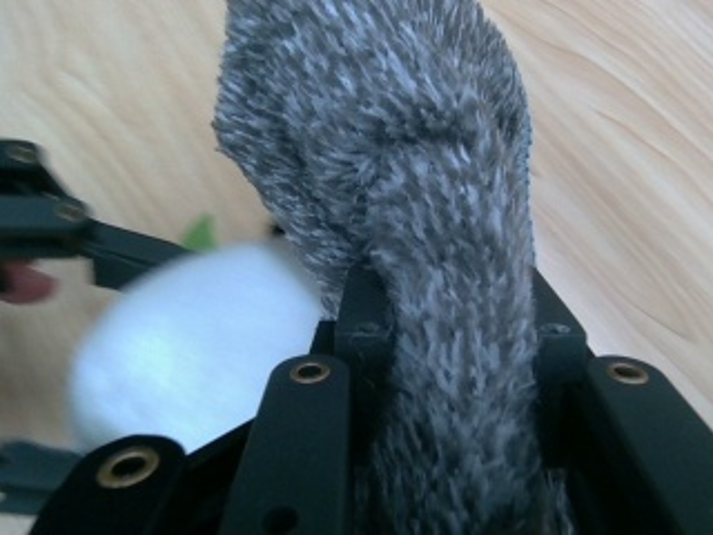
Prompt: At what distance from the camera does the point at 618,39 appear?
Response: 239 millimetres.

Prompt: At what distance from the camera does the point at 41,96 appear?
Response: 282 millimetres.

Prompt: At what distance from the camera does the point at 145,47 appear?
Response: 281 millimetres.

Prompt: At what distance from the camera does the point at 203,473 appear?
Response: 64 millimetres.

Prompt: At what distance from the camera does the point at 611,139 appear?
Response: 223 millimetres.

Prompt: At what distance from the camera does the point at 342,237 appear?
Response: 102 millimetres.

